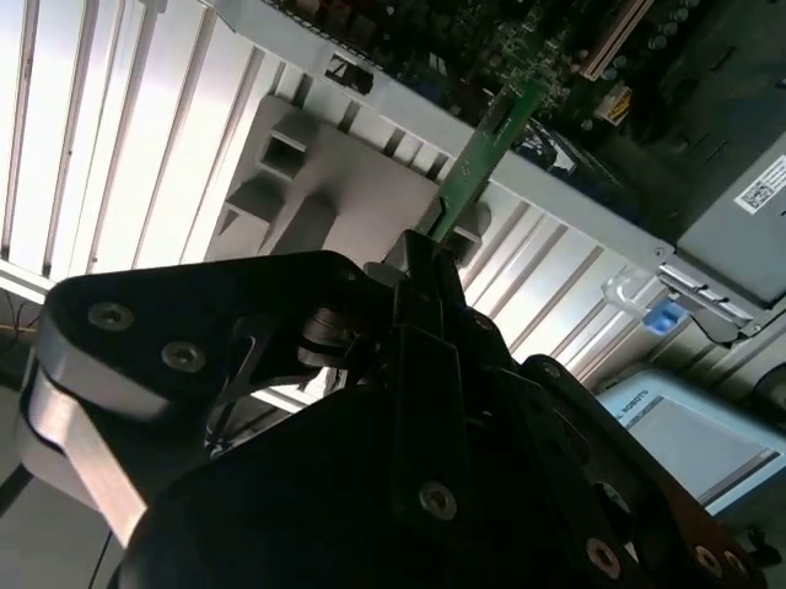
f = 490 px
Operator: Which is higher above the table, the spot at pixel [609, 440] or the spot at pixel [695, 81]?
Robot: the spot at pixel [609, 440]
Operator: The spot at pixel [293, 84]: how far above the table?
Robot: around 0 millimeters
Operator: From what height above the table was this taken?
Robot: around 387 millimeters
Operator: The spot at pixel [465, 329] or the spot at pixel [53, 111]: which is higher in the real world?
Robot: the spot at pixel [465, 329]
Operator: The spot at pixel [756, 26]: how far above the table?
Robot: around 79 millimeters
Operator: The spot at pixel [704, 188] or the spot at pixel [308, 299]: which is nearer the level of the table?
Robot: the spot at pixel [704, 188]
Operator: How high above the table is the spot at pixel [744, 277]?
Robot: around 163 millimeters
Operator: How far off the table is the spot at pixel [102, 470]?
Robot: around 346 millimeters
